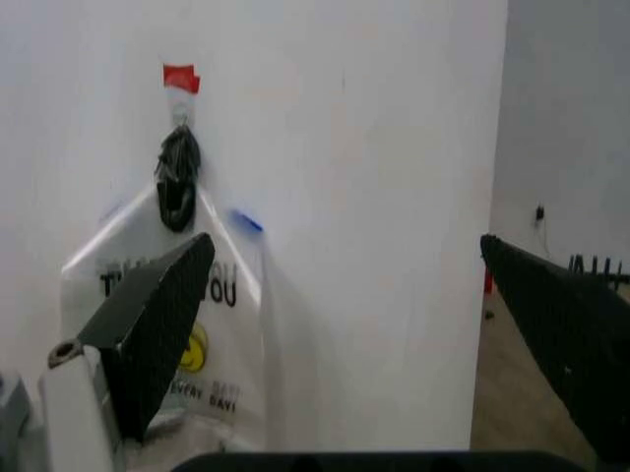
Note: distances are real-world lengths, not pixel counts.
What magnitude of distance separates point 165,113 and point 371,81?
330 mm

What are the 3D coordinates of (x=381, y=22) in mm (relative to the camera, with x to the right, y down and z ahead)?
(105, -249, 487)

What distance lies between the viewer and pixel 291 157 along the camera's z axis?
0.513m

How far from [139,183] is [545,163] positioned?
2.801 m

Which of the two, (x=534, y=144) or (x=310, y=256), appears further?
(x=534, y=144)

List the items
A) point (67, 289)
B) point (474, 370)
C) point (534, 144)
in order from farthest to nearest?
point (534, 144) → point (474, 370) → point (67, 289)

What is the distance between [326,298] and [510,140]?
245.8 cm

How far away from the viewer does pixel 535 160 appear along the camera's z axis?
7.868ft

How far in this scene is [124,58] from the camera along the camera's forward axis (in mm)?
503

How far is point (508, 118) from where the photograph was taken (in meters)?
2.376

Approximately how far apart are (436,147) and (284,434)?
447mm

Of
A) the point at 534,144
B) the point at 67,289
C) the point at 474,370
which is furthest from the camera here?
the point at 534,144

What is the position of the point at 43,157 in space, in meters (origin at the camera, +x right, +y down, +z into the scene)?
(-0.449, -0.101, 0.525)

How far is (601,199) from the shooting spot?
93.90 inches

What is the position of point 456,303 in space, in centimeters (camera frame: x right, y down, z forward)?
(24.0, 8.1, 53.1)

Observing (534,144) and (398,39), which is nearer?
(398,39)

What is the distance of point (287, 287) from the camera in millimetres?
536

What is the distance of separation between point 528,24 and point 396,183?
2540 mm

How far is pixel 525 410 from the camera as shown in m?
1.089

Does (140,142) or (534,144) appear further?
(534,144)

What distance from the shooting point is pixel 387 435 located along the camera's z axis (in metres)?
0.557

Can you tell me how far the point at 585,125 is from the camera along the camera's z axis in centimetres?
235.0

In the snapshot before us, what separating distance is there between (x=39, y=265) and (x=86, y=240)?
0.094 metres
